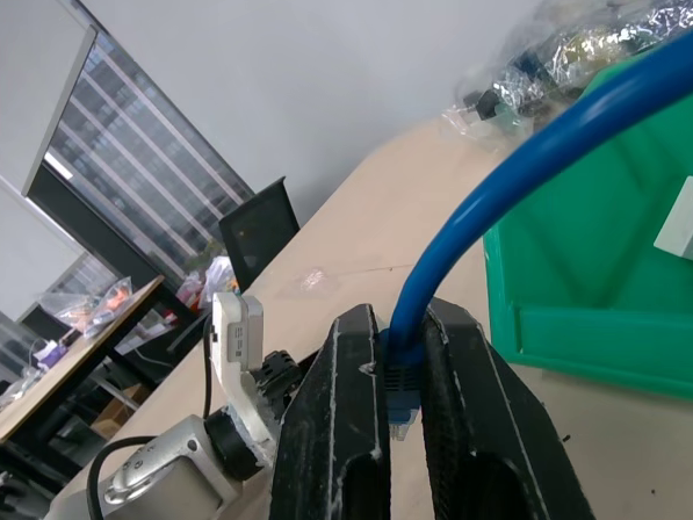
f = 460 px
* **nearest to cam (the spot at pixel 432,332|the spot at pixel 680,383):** the spot at pixel 432,332
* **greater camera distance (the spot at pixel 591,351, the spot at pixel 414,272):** the spot at pixel 591,351
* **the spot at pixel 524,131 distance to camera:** 42 cm
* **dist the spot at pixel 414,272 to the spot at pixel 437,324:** 1 cm
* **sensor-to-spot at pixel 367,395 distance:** 6 cm
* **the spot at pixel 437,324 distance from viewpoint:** 8 cm
